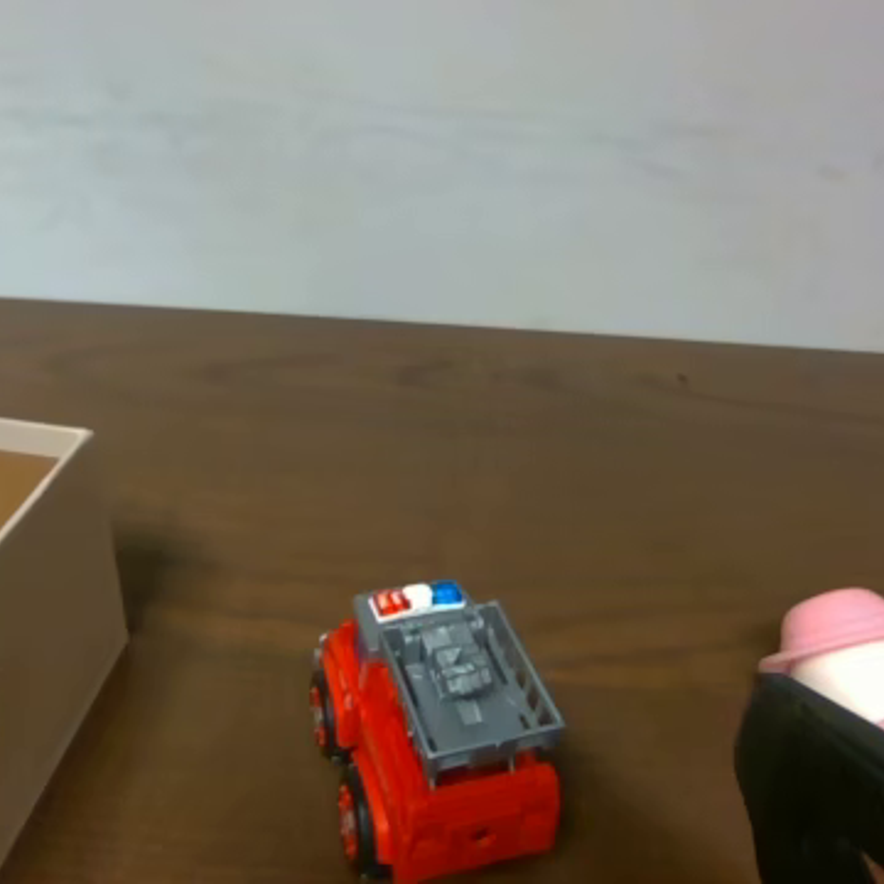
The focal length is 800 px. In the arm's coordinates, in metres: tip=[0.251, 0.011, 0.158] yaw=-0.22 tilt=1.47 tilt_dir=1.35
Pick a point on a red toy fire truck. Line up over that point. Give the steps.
Red toy fire truck: pixel (438, 723)
Going straight down, the gripper lands: below the image
Error right in the image ≈ 0.022 m
Error up in the image ≈ 0.088 m
Image right, in the arm's axes = (cos(yaw), sin(yaw)) = (cos(-0.22), sin(-0.22)) = (0.976, -0.218)
Image up, in the arm's axes = (-sin(yaw), cos(yaw)) = (0.218, 0.976)
Move = error right × image right + error up × image up = 0.022 × (0.976, -0.218) + 0.088 × (0.218, 0.976) = (0.041, 0.081) m
Goal = tip + move = (0.251, 0.011) + (0.041, 0.081) = (0.292, 0.092) m
Distance to move = √(0.041² + 0.081²) = 0.091 m
Lined up before moving (within 0.02 m)? 0.091 ≥ 0.02, so no
